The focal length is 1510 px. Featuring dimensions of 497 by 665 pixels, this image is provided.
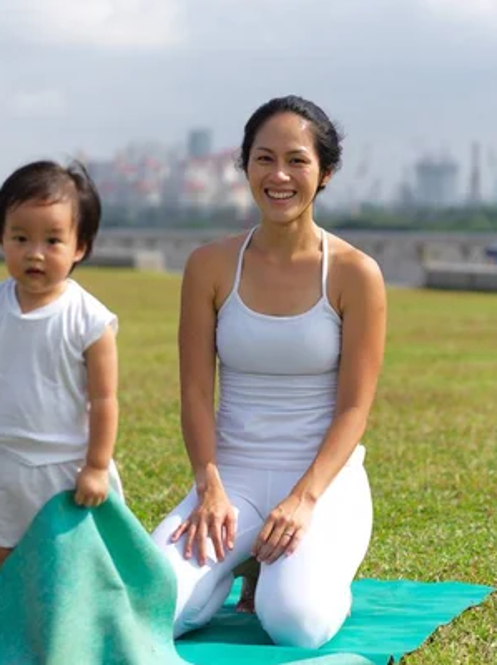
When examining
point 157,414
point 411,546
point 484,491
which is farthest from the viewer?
point 157,414

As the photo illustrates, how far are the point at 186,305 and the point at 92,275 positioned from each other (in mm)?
24676

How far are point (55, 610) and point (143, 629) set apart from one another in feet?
1.09

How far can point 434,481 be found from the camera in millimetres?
7661

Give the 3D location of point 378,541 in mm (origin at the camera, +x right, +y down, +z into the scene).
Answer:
(541, 869, 6312)

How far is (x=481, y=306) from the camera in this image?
2177 cm

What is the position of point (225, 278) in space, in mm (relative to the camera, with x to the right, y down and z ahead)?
(-78, -182, 5064)

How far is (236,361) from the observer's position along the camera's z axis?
5045mm

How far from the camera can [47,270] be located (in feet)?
13.4

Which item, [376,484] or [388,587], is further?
[376,484]

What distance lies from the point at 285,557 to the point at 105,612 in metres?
0.87

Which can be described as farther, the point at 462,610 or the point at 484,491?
the point at 484,491

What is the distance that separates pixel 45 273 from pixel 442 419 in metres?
6.15

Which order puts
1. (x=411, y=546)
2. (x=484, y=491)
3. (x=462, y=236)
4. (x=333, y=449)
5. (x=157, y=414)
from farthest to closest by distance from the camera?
1. (x=462, y=236)
2. (x=157, y=414)
3. (x=484, y=491)
4. (x=411, y=546)
5. (x=333, y=449)

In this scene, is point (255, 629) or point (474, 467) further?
point (474, 467)

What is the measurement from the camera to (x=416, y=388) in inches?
461

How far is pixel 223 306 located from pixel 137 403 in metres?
5.52

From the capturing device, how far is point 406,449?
868cm

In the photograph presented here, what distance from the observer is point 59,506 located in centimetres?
402

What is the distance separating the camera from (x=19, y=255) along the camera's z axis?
410 centimetres

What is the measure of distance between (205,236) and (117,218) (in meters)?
21.1

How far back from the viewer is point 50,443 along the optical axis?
410 cm

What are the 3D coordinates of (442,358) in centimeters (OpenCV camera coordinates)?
(183, 24, 1419)
